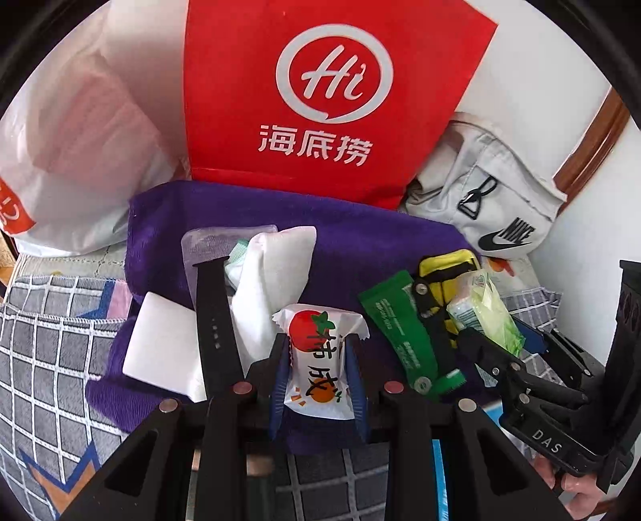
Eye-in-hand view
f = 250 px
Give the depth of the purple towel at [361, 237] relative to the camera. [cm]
25.2 cm

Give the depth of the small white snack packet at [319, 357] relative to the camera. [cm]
10.9 cm

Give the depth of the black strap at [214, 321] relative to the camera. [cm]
12.7 cm

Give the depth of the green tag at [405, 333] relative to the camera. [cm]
20.3 cm

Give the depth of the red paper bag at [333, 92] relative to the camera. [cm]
14.3 cm

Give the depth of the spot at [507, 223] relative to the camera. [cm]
25.6 cm

